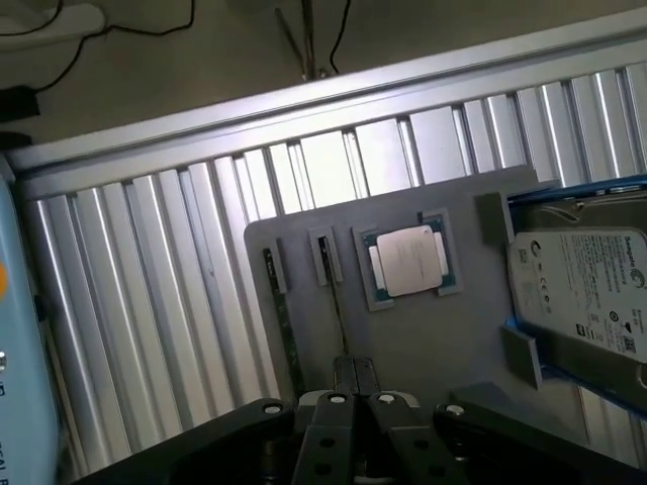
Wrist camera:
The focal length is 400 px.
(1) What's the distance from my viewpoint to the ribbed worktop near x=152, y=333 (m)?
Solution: 0.283 m
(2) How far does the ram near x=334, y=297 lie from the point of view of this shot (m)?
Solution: 0.273 m
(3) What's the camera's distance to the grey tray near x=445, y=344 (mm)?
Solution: 276 mm
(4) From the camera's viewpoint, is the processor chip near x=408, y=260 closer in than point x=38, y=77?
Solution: yes
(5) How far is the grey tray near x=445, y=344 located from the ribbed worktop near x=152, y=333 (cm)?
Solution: 20.7 cm
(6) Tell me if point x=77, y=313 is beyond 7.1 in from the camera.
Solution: yes
